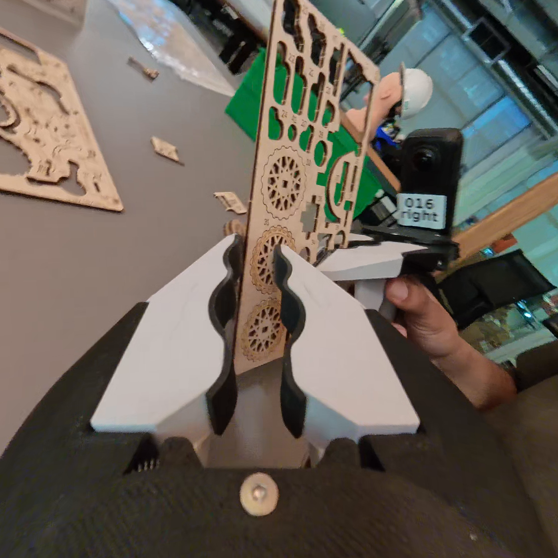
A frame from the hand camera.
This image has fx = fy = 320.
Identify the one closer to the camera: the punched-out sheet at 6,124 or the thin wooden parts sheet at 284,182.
the thin wooden parts sheet

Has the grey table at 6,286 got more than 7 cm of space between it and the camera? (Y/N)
Y

